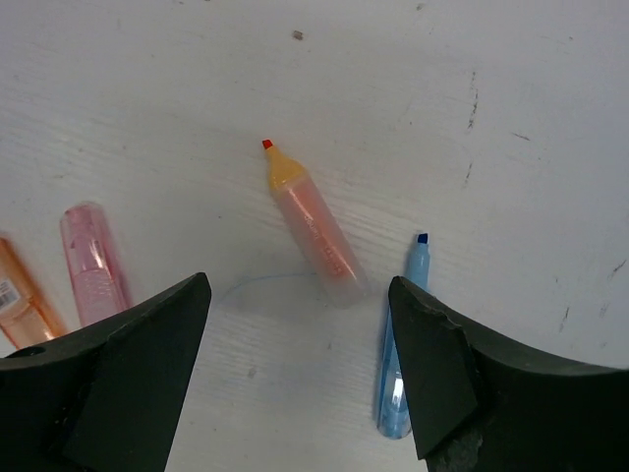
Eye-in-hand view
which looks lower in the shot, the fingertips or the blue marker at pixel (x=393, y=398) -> The blue marker at pixel (x=393, y=398)
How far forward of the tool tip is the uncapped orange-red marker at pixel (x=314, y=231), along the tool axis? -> Approx. 5.6 centimetres
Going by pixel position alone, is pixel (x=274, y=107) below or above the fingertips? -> Above
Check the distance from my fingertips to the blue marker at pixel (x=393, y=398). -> Approx. 11.0 centimetres
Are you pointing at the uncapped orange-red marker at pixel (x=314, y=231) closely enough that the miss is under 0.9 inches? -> No
